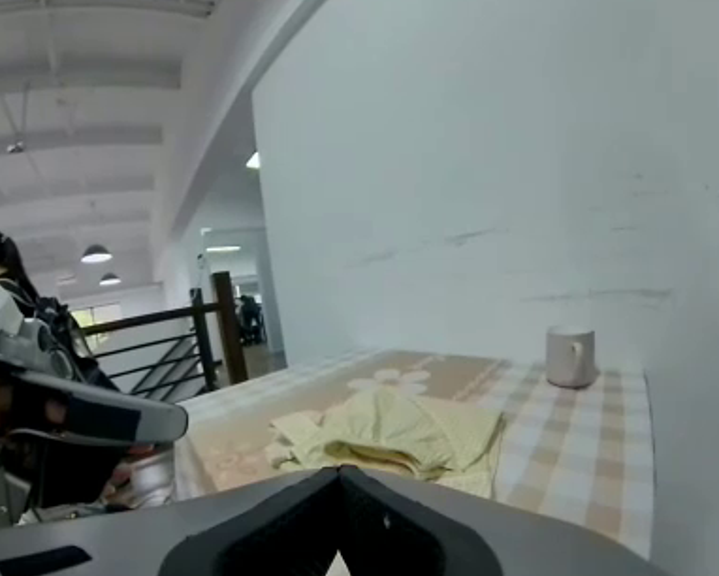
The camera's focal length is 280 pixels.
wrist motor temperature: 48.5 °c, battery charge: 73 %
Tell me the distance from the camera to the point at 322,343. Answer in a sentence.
The z-distance from the camera to the point at 322,343 is 1.111 metres.
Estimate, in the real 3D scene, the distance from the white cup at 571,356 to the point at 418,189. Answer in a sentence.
The Euclidean distance from the white cup at 571,356 to the point at 418,189 measures 0.527 metres.
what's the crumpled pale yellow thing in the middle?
it looks like a piece of fabric, maybe a garment.
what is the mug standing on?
it's standing on a table with a checkered cloth.
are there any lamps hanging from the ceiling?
yes, there are a couple of lamps hanging on the left side.
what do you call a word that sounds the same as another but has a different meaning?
it's called a homophone.
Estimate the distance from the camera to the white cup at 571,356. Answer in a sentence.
The estimated depth of the white cup at 571,356 from the camera is 0.389 metres.
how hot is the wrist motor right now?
48.5 °c
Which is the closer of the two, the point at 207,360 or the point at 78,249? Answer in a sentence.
Measured from the camera, the closer of the point at 207,360 and the point at 78,249 is the point at 207,360.
